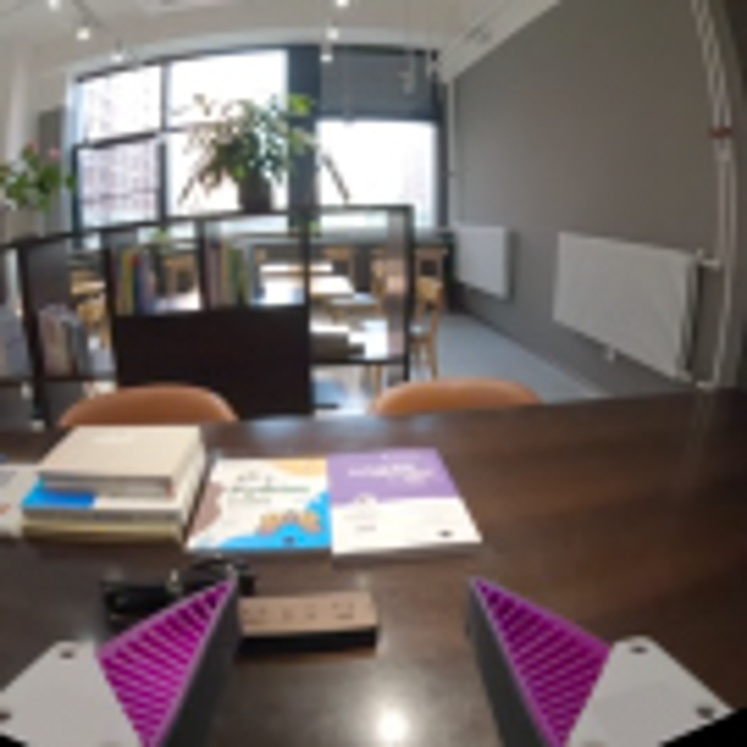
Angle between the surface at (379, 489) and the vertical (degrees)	89
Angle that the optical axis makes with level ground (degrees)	18
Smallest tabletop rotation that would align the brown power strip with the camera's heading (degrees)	82
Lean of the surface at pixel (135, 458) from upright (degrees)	89
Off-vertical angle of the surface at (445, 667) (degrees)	90
